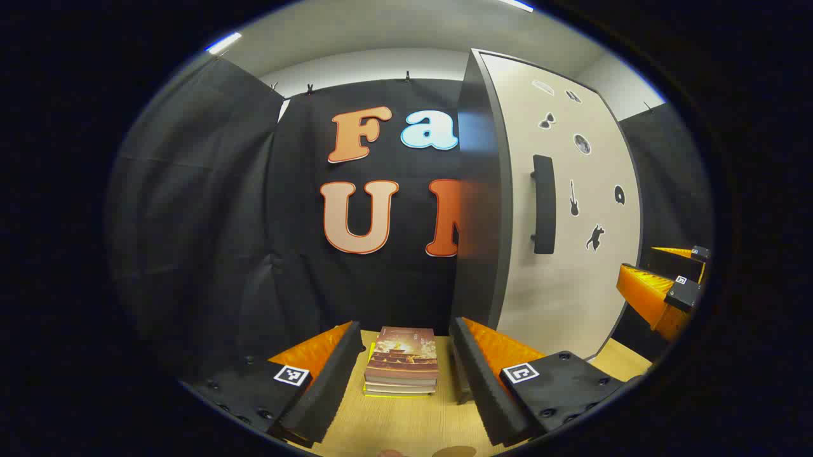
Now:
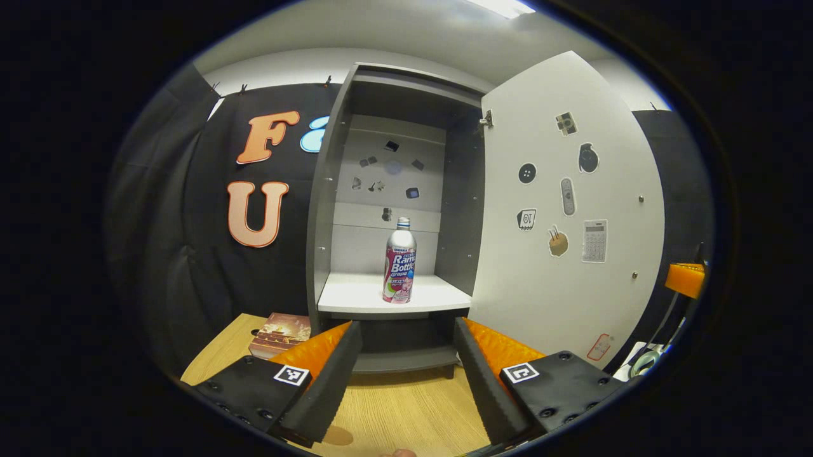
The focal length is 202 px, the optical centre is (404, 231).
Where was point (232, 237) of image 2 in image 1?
[330, 243]
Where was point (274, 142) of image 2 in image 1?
[370, 138]
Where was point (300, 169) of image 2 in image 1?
[408, 166]
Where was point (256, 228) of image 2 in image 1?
[360, 233]
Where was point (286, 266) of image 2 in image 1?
[399, 273]
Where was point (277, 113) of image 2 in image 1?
[364, 110]
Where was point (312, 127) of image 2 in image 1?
[410, 122]
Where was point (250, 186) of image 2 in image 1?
[350, 187]
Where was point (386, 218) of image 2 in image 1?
hidden
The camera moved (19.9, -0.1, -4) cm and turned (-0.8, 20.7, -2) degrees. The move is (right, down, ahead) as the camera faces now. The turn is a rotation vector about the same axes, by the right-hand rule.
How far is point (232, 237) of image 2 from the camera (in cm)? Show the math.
Match in image 1: (330, 243)
Lens distortion: too large to triangulate
Estimated depth ≈ 65.2 cm
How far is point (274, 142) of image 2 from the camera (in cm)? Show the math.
Match in image 1: (370, 138)
Lens distortion: too large to triangulate
Estimated depth ≈ 69.1 cm
